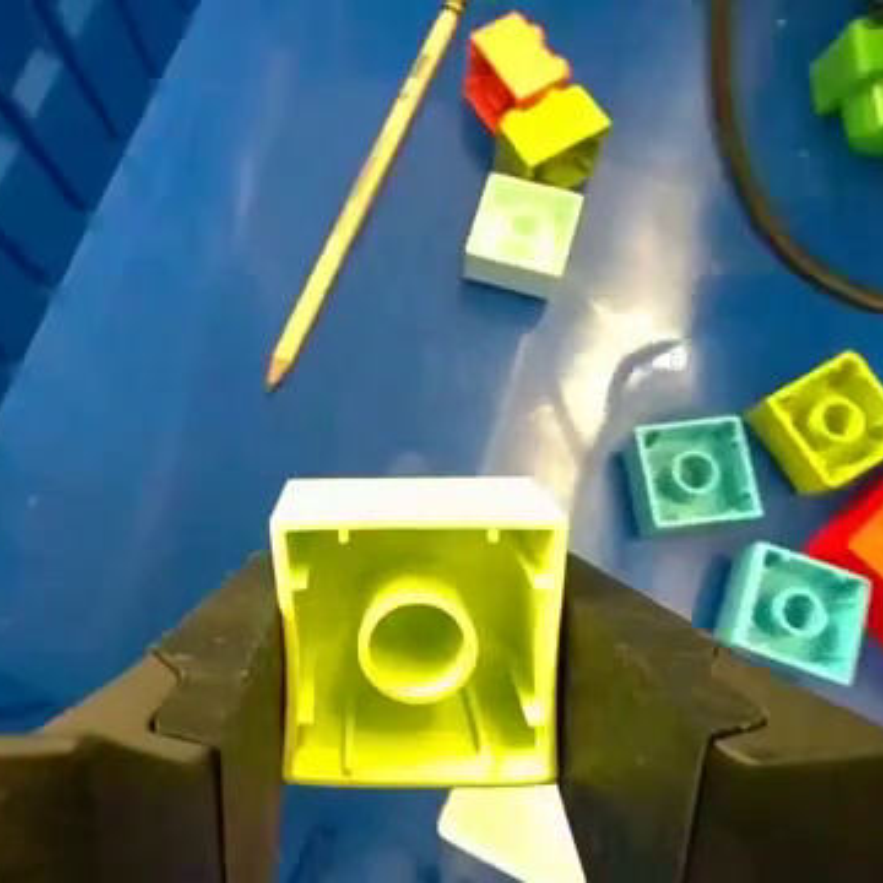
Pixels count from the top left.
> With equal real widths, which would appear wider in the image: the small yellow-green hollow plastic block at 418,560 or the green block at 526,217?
The small yellow-green hollow plastic block.
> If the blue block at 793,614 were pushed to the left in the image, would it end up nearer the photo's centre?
Yes.
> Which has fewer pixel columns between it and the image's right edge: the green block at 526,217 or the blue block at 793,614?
The blue block.
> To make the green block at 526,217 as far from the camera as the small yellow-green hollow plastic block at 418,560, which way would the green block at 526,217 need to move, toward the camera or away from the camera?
Toward the camera.
